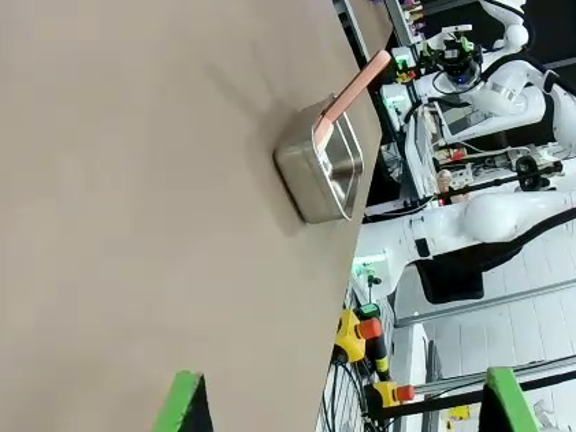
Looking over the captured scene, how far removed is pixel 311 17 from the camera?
0.883 metres

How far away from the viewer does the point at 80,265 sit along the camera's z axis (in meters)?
0.284

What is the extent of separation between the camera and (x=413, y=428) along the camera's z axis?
121.9cm

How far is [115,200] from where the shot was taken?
1.077 feet

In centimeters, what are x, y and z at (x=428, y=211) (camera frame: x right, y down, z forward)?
(32.6, -1.3, 112.1)

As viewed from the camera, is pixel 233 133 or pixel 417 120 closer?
pixel 233 133

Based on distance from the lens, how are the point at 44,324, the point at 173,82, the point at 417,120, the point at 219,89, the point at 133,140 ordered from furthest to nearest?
the point at 417,120
the point at 219,89
the point at 173,82
the point at 133,140
the point at 44,324

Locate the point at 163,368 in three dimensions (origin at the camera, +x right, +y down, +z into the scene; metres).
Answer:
(-0.088, 0.104, 0.325)

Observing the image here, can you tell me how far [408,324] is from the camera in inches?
56.25

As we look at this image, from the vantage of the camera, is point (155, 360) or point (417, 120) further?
point (417, 120)

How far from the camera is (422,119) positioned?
279.7cm

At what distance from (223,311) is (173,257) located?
0.230ft

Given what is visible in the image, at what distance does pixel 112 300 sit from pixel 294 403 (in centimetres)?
24.7

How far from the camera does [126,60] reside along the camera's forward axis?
0.372 m

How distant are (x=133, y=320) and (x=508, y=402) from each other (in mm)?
257

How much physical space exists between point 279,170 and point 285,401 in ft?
0.866

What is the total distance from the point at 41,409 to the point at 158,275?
0.458 ft

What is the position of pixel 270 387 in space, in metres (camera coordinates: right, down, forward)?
(-0.018, 0.158, 0.442)

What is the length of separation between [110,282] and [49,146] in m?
0.094

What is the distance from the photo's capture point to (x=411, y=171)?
7.221 feet

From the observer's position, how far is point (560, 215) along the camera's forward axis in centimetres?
95.8

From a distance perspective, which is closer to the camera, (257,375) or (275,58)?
(257,375)

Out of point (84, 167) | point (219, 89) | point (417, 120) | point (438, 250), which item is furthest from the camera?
point (417, 120)
